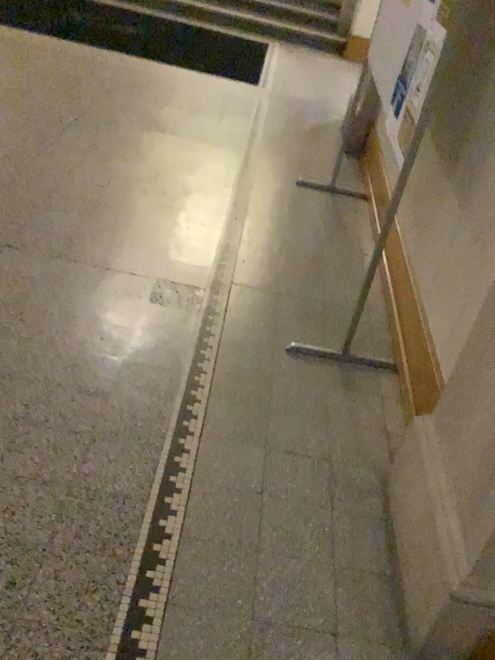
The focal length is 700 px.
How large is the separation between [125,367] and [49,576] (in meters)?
0.83

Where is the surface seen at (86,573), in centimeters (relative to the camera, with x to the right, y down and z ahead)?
(-37, 56, 159)

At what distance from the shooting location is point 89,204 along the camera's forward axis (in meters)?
3.26

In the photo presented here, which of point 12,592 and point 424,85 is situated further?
point 424,85

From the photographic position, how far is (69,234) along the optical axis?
298cm

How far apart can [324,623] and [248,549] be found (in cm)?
26

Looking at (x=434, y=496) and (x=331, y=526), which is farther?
(x=331, y=526)

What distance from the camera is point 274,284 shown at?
2.98 m

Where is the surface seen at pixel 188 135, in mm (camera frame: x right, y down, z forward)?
(-363, -1204, 4408)

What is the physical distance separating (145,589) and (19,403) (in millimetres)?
729

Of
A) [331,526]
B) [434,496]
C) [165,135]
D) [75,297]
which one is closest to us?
[434,496]

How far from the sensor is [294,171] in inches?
168

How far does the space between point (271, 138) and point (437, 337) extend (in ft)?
8.88

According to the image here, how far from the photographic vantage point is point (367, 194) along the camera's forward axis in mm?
4013

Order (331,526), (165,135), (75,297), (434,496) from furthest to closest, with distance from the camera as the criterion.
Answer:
(165,135) → (75,297) → (331,526) → (434,496)

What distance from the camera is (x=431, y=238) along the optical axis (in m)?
2.79

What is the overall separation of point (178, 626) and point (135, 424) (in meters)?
0.68

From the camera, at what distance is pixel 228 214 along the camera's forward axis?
351 centimetres

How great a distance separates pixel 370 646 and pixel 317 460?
612 millimetres

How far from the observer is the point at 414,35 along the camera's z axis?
2.80 metres

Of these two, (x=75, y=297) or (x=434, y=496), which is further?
(x=75, y=297)

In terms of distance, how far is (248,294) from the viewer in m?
2.86

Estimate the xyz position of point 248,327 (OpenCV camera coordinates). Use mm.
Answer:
(4, -9, 2638)
